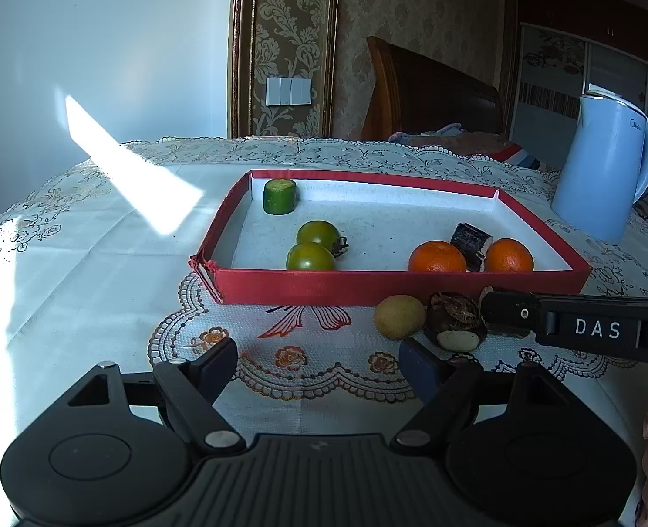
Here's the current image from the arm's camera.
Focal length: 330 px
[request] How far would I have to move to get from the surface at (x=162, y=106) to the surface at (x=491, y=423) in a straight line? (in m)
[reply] approximately 0.917m
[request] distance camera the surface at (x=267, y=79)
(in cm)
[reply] approximately 83.5cm
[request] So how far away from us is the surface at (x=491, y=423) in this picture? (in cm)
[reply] approximately 5.9cm
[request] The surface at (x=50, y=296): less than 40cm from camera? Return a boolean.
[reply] true
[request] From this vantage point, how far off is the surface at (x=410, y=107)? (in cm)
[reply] approximately 125.3cm
